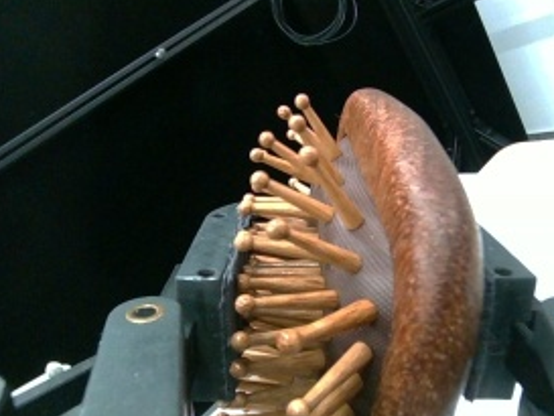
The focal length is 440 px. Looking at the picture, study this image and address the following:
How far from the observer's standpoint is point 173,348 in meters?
0.07

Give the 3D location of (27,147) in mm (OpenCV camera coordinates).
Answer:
(-586, -143, 1059)

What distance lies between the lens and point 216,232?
0.10 metres

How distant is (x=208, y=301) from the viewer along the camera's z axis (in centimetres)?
8.0

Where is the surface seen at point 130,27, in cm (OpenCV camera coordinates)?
(-37.3, -46.3, 114.5)

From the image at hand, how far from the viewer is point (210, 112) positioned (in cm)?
125.5

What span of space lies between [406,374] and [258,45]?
1.34 metres

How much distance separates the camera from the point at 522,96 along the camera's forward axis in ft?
4.89

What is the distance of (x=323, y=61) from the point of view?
4.551 ft

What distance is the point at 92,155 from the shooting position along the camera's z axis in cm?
113.7

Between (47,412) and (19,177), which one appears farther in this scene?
(19,177)

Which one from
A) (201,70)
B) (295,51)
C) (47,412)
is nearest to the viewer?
(47,412)

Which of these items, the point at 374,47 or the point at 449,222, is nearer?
the point at 449,222

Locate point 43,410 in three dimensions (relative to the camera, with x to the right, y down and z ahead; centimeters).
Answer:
(-3.5, 3.1, 6.8)

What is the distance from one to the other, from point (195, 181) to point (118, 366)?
47.81 inches

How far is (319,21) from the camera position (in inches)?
54.44

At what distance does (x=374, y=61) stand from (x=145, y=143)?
76.4 centimetres

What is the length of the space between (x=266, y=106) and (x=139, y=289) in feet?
2.10

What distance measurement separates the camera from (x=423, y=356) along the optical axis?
6.4cm

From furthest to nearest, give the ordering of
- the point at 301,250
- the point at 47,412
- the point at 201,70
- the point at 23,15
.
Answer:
the point at 201,70, the point at 23,15, the point at 301,250, the point at 47,412

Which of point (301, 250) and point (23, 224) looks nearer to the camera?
point (301, 250)

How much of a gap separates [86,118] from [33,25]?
0.787 ft

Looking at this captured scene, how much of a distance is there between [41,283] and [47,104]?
1.461ft
